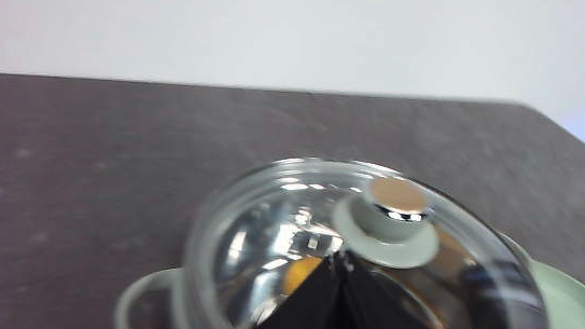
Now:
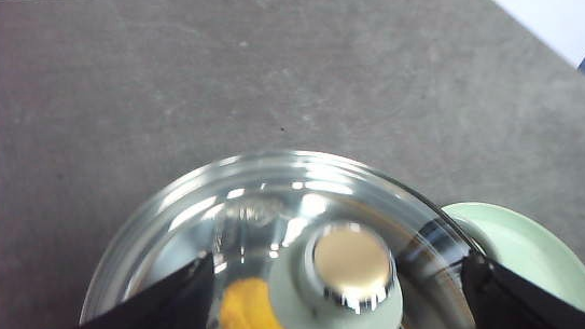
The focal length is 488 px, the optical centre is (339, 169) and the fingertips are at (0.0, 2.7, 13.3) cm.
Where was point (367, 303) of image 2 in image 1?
[407, 216]
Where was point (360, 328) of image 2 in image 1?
[399, 247]
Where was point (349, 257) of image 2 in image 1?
[396, 193]
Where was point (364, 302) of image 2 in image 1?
[405, 215]
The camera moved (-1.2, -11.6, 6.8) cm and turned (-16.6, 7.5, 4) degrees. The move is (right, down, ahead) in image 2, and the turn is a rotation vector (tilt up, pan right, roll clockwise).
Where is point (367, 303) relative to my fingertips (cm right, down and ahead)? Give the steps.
Same point in image 1: (407, 216)
Lens distortion: small
Corrected for the turn = (407, 216) rotated by (16.6, -7.5, -4) degrees = (341, 71)
Disparity in y = 71 − 303 = -232 px
Pixels from centre = 71 − 169 = -98 px
Depth = (focal length × move down − pixels from centre × move ahead) / disparity = (488 × (-11.6) − (-98) × 6.8) / (-232) = (-5660.8 − (-666.4)) / (-232) = -4994.4 / (-232) = 21.5 cm
Right of the camera = (x − centre x) × depth / focal length = (367 − 339) × 21.5 / 488 = 1.2 cm
Down from the camera = (y − centre y) × depth / focal length = (303 − 169) × 21.5 / 488 = 5.9 cm
From the fingertips = (right, down, depth) − fingertips = (1.2, 5.9, 21.5) − (0.0, 2.7, 13.3) = (1.2, 3.2, 8.2) cm
Between the fingers? no
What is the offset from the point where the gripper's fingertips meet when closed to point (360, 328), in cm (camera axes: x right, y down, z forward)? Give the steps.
Same point in image 1: (399, 247)
Lens distortion: small
Corrected for the turn = (399, 247) rotated by (16.6, -7.5, -4) degrees = (335, 102)
Disparity in y = 102 − 328 = -226 px
Pixels from centre = 102 − 169 = -67 px
Depth = (focal length × move down − pixels from centre × move ahead) / disparity = (488 × (-11.6) − (-67) × 6.8) / (-226) = (-5660.8 − (-455.6)) / (-226) = -5205.2 / (-226) = 23.0 cm
Right of the camera = (x − centre x) × depth / focal length = (360 − 339) × 23.0 / 488 = 1.0 cm
Down from the camera = (y − centre y) × depth / focal length = (328 − 169) × 23.0 / 488 = 7.5 cm
From the fingertips = (right, down, depth) − fingertips = (1.0, 7.5, 23.0) − (0.0, 2.7, 13.3) = (1.0, 4.8, 9.7) cm
Between the fingers? no
